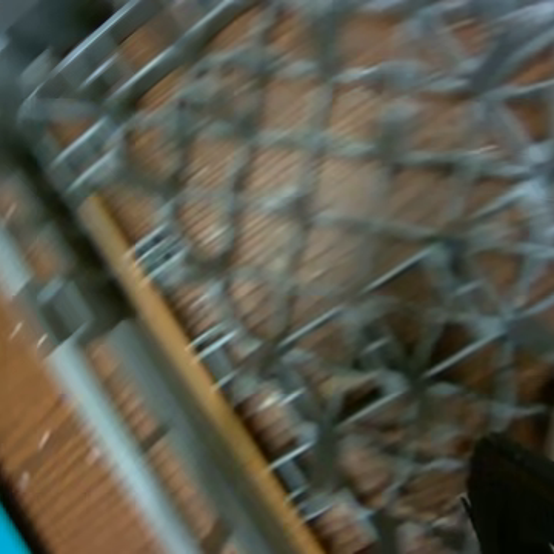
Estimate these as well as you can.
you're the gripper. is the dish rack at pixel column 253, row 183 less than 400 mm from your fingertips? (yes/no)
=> Yes
